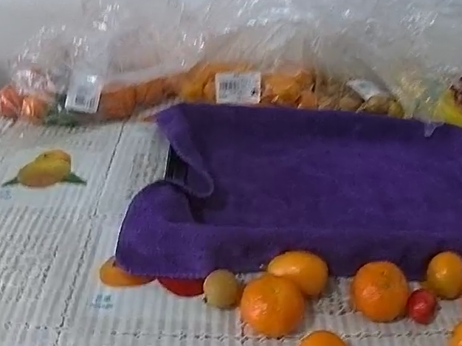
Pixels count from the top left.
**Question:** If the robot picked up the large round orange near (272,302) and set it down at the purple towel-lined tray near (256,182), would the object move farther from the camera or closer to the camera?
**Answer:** farther

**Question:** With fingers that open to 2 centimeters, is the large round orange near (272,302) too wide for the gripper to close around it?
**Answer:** yes

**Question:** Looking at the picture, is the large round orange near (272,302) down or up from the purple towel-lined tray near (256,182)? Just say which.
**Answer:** down

